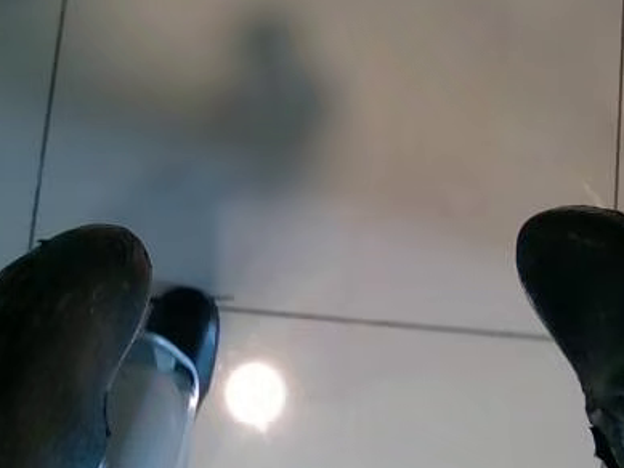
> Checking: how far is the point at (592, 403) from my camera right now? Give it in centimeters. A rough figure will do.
9
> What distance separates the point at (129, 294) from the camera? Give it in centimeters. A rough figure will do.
9
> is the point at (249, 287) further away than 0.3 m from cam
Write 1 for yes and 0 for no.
1
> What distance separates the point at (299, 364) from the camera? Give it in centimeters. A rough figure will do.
63
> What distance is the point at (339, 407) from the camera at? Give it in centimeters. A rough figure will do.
63
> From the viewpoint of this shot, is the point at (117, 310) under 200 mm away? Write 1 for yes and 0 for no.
1
